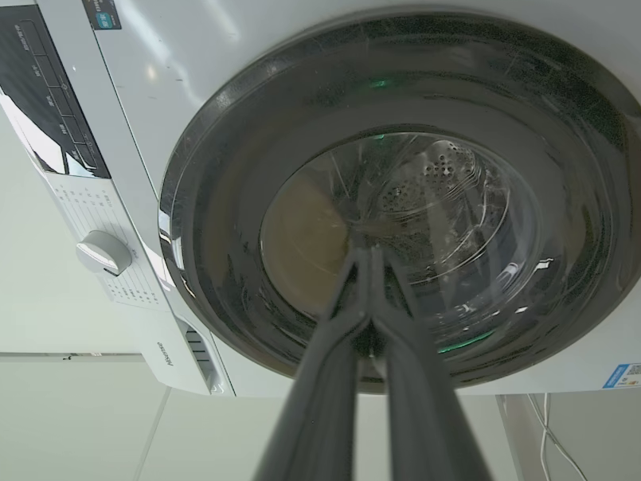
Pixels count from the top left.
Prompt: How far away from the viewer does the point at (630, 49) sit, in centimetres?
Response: 29.0 cm

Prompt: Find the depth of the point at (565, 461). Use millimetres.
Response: 954 mm

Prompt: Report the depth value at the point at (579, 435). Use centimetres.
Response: 89.5 cm

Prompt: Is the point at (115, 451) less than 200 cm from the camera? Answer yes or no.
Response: yes

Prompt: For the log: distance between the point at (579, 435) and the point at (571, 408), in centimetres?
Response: 6.3 cm

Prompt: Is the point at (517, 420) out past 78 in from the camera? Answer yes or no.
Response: no

